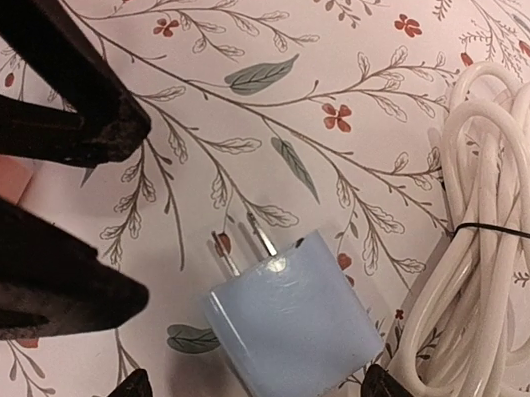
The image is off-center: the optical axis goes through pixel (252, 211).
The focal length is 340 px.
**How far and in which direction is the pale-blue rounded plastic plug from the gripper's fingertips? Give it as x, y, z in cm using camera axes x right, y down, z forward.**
(0.9, -2.2, -0.6)

